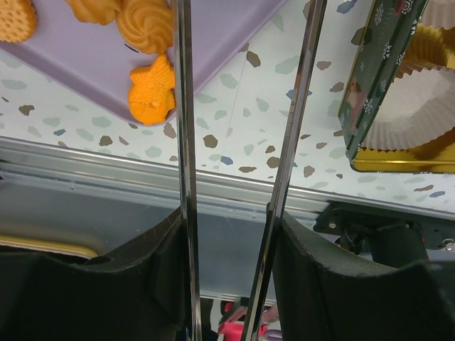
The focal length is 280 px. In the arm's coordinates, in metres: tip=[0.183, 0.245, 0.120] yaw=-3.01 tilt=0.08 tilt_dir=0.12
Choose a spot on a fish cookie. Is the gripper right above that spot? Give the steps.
Fish cookie: pixel (18, 14)
Going straight down, the gripper lands at: (243, 86)
Error right in the picture ≈ -0.143 m
Error up in the picture ≈ 0.057 m
Picture right, in the arm's axes = (cos(yaw), sin(yaw)) = (cos(-3.01), sin(-3.01)) = (-0.991, -0.131)
Picture up, in the arm's axes = (-sin(yaw), cos(yaw)) = (0.131, -0.991)
Move = error right × picture right + error up × picture up = -0.143 × (-0.991, -0.131) + 0.057 × (0.131, -0.991) = (0.149, -0.038) m
Goal = tip + move = (0.183, 0.245) + (0.149, -0.038) = (0.332, 0.207) m
Length of the move = √(0.149² + (-0.038)²) = 0.154 m
Lined up (within 0.02 m)? 0.154 ≥ 0.02, so no
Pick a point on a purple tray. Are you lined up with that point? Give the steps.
Purple tray: pixel (87, 57)
Going straight down, the gripper lands at: (243, 86)
Error right in the picture ≈ -0.117 m
Error up in the picture ≈ 0.024 m
Picture right, in the arm's axes = (cos(yaw), sin(yaw)) = (cos(-3.01), sin(-3.01)) = (-0.991, -0.131)
Picture up, in the arm's axes = (-sin(yaw), cos(yaw)) = (0.131, -0.991)
Move = error right × picture right + error up × picture up = -0.117 × (-0.991, -0.131) + 0.024 × (0.131, -0.991) = (0.119, -0.008) m
Goal = tip + move = (0.183, 0.245) + (0.119, -0.008) = (0.302, 0.237) m
Length of the move = √(0.119² + (-0.008)²) = 0.119 m
Lined up (within 0.02 m)? 0.119 ≥ 0.02, so no
